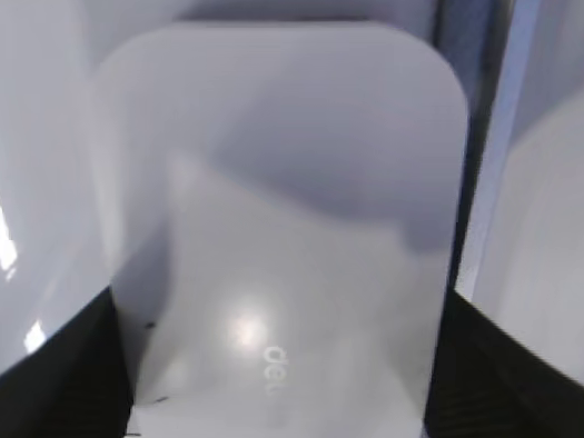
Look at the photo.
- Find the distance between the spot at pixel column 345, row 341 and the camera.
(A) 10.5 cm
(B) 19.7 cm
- A
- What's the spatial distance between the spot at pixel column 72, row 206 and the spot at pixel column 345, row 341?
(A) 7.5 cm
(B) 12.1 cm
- A
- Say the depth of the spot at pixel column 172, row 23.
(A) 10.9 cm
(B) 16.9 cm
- A
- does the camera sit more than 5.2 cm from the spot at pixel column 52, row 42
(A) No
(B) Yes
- B
